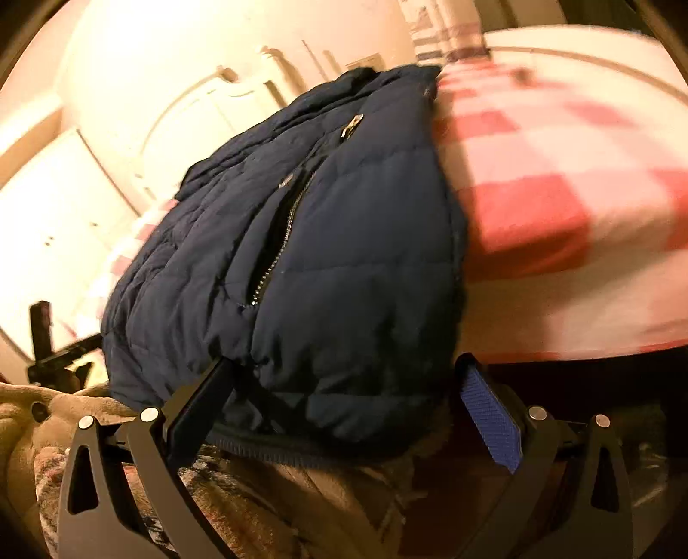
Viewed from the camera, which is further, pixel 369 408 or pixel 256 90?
pixel 256 90

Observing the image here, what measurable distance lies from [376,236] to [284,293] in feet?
0.14

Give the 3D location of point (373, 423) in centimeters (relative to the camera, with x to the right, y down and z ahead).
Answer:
(1.1, 5.2, 9.0)

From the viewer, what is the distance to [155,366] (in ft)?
0.44

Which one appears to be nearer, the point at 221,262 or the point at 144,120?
the point at 221,262

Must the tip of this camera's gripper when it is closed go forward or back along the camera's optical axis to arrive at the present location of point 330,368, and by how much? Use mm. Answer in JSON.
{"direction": "back", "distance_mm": 37}

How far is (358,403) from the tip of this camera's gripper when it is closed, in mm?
38

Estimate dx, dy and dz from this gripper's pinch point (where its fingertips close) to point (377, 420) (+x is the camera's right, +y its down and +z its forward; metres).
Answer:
(0.011, 0.015, -0.040)

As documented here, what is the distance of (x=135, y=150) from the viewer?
132.4 cm

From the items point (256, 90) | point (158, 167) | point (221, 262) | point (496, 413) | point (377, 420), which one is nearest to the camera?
point (496, 413)

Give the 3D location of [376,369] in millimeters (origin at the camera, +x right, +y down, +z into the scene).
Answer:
(11, 30, 88)

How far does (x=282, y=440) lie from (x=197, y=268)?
106mm

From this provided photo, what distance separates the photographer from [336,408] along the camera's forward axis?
0.09 metres

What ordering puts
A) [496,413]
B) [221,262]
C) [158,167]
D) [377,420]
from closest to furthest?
[496,413]
[377,420]
[221,262]
[158,167]

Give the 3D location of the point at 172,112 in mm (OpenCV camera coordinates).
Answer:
(-1056, -1047, 1107)

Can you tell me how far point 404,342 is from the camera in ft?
0.28

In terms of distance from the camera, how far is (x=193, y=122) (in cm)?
117.8

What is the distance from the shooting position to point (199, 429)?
0.237 feet

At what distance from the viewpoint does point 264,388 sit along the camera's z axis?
10.2 centimetres

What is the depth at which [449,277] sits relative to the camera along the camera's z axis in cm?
8.2

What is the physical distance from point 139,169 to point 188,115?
2.463 ft

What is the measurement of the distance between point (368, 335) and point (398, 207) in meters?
0.05

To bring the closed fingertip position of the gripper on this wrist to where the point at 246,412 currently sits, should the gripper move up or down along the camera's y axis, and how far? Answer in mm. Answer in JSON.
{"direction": "down", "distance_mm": 22}

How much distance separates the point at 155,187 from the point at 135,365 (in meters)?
2.14

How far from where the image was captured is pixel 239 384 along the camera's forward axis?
106 millimetres

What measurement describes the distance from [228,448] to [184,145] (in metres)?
1.83
